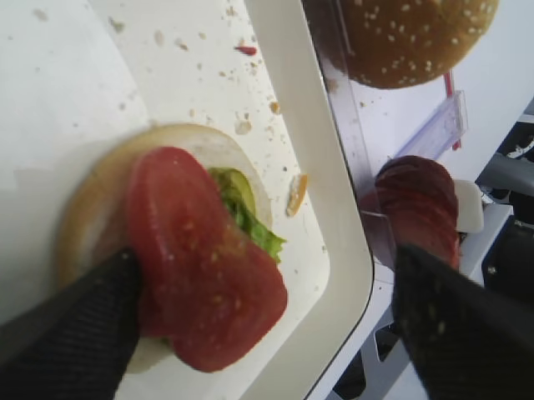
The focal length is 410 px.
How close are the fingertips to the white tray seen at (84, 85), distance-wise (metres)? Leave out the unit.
0.086

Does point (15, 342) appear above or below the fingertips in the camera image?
below

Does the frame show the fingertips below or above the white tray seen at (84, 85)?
below

